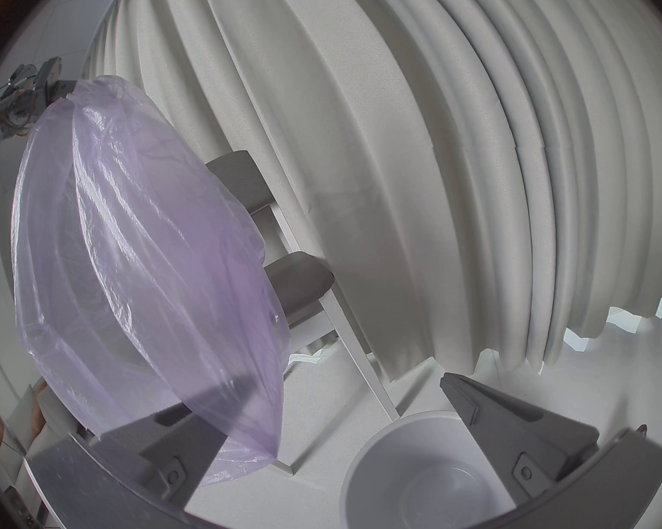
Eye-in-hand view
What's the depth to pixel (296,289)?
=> 274 millimetres
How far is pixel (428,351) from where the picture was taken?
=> 506 millimetres
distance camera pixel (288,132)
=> 323 millimetres
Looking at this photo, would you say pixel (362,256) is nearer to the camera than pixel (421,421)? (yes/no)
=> no
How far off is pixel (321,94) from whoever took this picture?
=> 312 millimetres
